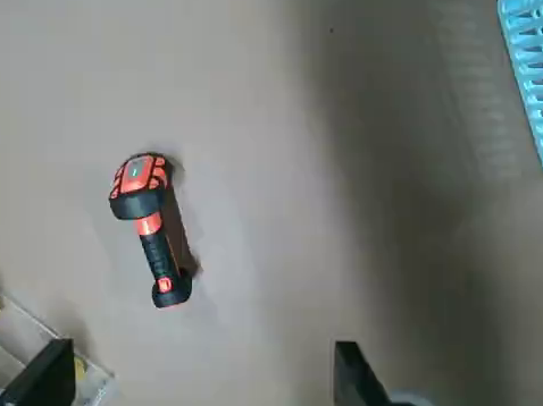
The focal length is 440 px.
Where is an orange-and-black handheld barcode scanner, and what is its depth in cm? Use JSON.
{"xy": [141, 184], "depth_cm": 52.7}
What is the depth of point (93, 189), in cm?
61.3
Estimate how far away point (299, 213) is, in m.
0.60
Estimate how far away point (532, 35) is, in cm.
49.4
